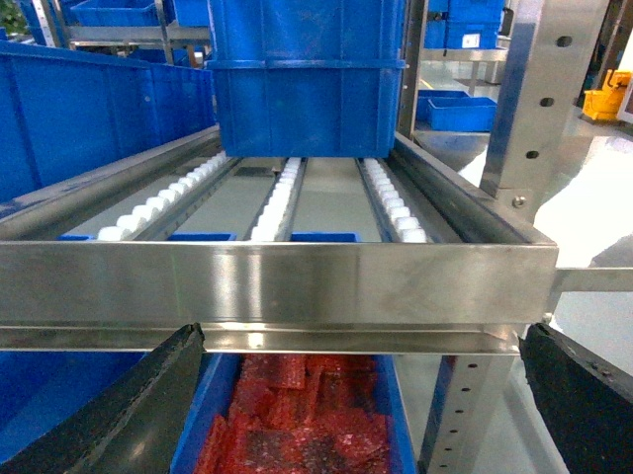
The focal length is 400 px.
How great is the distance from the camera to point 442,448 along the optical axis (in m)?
0.631

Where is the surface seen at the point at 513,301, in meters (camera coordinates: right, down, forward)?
(0.143, 0.042, 0.295)

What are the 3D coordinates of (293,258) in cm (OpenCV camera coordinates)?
(-2.0, 0.9, 28.5)

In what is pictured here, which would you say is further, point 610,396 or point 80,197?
point 80,197

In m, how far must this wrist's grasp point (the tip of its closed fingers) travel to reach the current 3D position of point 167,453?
0.050

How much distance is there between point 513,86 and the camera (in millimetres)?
357

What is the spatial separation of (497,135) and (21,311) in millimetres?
443

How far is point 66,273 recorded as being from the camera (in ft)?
0.948

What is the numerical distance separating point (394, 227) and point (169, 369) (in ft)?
1.168

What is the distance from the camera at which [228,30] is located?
26.24 inches

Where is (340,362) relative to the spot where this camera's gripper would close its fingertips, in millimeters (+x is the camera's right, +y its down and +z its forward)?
(32, 231, 757)

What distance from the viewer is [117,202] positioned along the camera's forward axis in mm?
528

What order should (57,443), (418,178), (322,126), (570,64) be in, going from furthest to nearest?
1. (322,126)
2. (418,178)
3. (570,64)
4. (57,443)

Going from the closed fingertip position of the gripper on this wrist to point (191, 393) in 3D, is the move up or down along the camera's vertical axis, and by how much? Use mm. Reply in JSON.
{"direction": "down", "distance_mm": 22}

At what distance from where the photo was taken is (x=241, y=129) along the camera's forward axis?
734 mm

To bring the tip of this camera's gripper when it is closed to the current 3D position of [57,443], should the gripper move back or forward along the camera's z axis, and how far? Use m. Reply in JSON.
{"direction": "back", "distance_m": 0.038}

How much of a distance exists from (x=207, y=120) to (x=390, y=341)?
36.52 inches

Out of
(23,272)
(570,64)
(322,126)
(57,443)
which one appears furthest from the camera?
(322,126)

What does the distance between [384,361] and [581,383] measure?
704 millimetres

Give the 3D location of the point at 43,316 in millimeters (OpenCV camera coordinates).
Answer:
(-216, 55, 307)

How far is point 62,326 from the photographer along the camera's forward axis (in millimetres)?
314

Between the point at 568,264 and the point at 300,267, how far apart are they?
38.7 cm

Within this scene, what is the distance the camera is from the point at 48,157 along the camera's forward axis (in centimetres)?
47.8

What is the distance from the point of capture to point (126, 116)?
659 mm

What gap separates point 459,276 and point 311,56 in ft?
1.741

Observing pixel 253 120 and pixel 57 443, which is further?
pixel 253 120

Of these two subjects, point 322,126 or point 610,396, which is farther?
point 322,126
